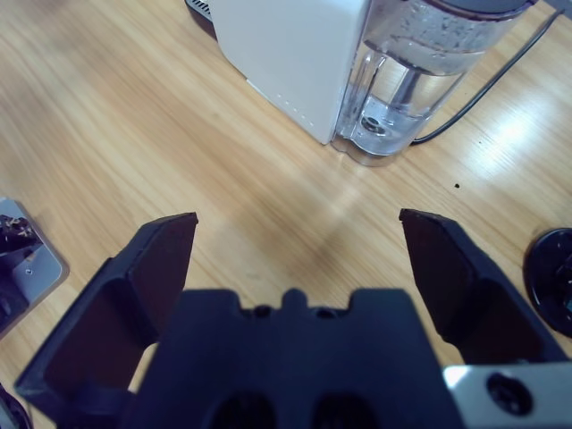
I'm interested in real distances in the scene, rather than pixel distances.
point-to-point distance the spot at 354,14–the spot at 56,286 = 32.5 cm.
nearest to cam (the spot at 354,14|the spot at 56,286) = The spot at 354,14.
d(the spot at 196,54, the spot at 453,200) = 33.9 cm.
